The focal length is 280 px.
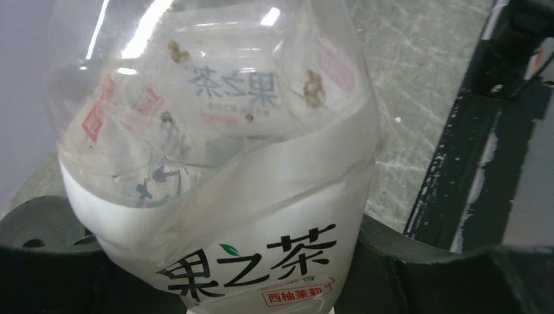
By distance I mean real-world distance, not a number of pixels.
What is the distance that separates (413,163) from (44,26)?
71.2 cm

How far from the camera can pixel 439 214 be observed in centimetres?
42.0

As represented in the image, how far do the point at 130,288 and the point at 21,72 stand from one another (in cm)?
65.5

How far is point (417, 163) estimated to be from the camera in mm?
456

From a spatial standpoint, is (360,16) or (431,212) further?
(360,16)

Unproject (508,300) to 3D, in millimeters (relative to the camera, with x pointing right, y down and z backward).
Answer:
(30, 18, -36)

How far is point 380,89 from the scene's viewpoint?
1.695 ft

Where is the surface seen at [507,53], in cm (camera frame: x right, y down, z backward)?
(38.7, -17.6, -46.5)

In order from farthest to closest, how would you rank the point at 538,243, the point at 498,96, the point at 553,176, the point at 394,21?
the point at 394,21
the point at 498,96
the point at 553,176
the point at 538,243

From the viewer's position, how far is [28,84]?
1.766 ft

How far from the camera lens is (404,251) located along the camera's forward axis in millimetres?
69

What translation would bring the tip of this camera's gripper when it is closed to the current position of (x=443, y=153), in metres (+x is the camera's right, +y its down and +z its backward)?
(0.276, -0.026, -0.304)

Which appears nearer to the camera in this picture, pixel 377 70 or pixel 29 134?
pixel 377 70

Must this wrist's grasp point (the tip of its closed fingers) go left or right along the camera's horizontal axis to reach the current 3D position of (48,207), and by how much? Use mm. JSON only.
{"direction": "left", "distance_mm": 381}

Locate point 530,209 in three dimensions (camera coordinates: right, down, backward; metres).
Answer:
(0.365, 0.072, -0.400)

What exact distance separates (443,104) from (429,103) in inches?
0.91

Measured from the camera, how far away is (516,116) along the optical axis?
45.1 centimetres

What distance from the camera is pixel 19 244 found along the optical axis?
18.07 inches

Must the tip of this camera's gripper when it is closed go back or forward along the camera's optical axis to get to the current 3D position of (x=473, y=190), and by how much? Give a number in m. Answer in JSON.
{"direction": "forward", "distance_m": 0.273}

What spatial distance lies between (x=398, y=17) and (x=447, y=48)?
11.9 cm

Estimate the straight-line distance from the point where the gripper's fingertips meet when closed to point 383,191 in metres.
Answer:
0.351

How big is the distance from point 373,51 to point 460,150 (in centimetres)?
24.5

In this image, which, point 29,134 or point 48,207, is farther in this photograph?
point 29,134

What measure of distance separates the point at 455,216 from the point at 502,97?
0.222 metres

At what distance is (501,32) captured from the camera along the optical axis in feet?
1.519

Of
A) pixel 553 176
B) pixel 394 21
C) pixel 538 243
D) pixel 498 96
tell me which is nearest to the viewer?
pixel 538 243

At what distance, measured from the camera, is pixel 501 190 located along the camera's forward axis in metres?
0.415
